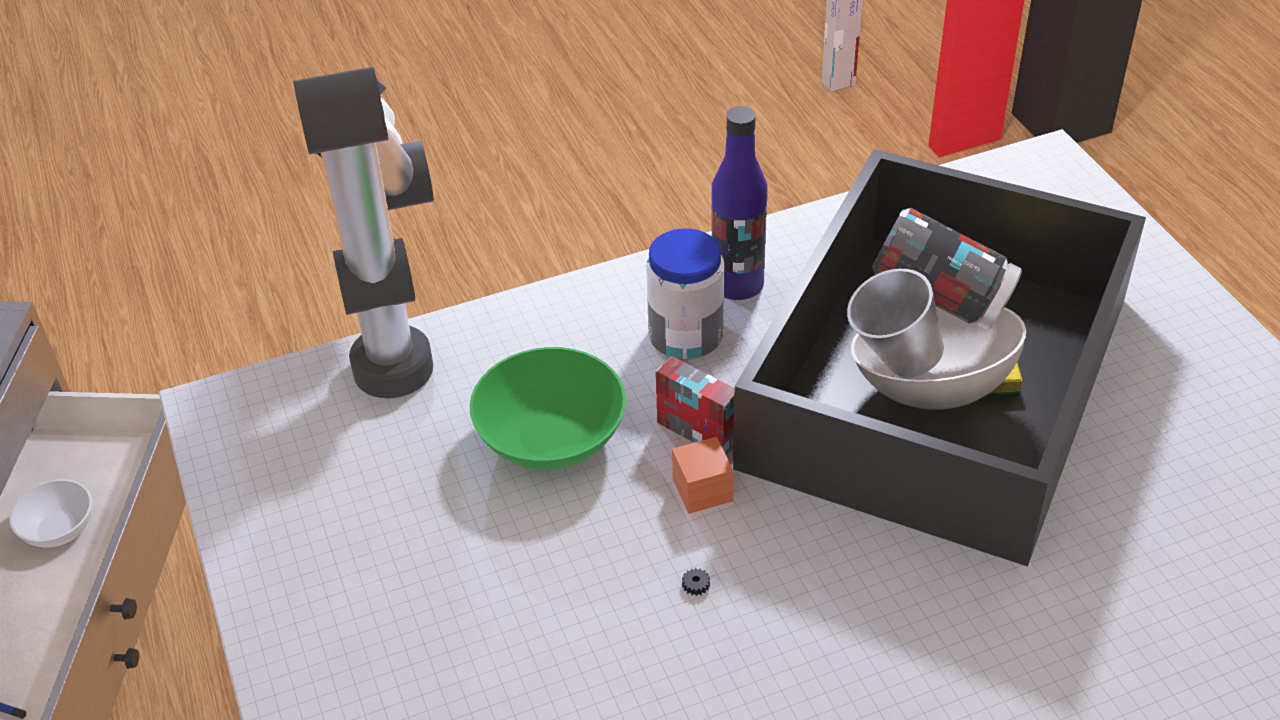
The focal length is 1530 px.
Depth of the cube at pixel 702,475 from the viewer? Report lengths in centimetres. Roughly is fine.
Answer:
About 147 centimeters
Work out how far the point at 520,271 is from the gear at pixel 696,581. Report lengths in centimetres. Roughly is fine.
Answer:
About 161 centimeters
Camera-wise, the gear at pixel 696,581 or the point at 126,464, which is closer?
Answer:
The gear at pixel 696,581
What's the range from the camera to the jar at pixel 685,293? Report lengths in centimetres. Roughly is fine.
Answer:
About 157 centimeters
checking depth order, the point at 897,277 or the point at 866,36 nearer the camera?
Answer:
The point at 897,277
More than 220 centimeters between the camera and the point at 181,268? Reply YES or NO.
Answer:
YES
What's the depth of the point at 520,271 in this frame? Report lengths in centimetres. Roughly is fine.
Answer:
About 297 centimeters
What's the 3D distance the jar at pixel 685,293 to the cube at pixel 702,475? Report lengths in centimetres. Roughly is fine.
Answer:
About 21 centimeters
